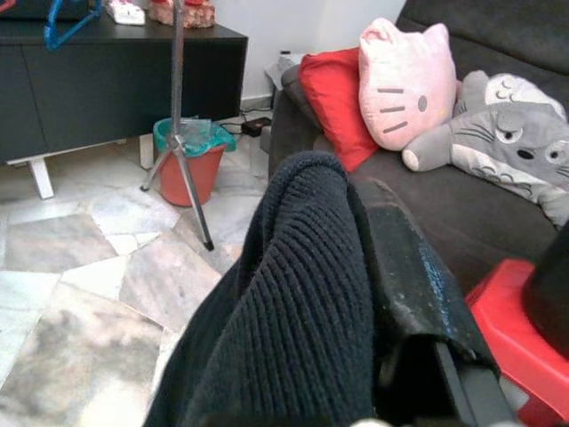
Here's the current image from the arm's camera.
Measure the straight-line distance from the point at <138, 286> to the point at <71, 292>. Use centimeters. 17.5 cm
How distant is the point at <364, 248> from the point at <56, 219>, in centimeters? 140.7 cm
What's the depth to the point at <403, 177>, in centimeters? 102.4 cm
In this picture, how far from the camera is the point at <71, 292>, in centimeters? 101.2 cm
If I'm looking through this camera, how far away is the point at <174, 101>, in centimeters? 105.4 cm
